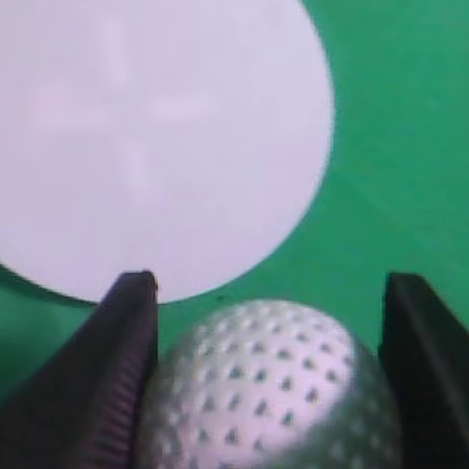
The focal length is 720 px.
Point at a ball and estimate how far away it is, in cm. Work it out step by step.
Pixel: (270, 410)
Edge pixels: (145, 410), (393, 410)
Apparent size = 393 - 145 = 248 px
Physical size ≈ 3.3 cm
Distance = focal length × physical size / apparent size = 720 × 3.3 / 248 = 9.6 cm
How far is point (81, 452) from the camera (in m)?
0.070
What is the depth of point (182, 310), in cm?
22.5
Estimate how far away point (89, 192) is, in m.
0.211
